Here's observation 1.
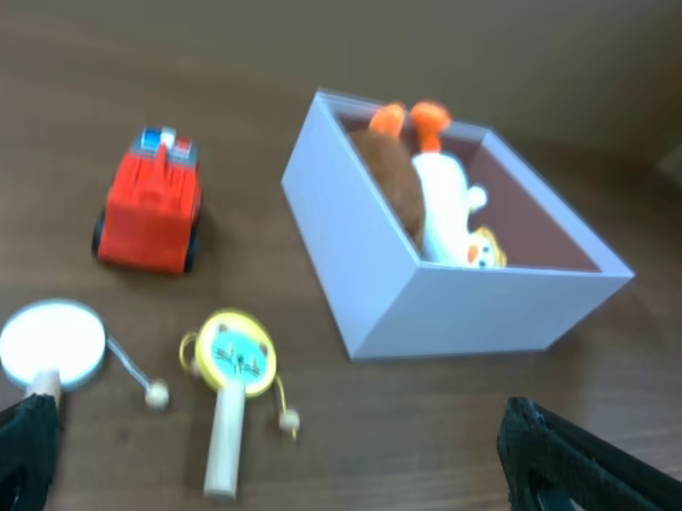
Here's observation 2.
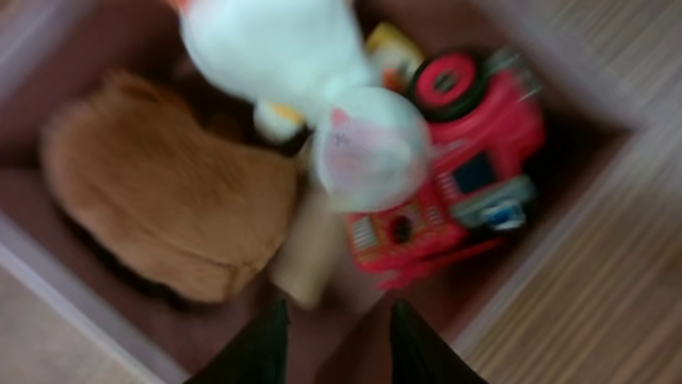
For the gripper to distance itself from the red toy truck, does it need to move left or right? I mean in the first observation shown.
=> right
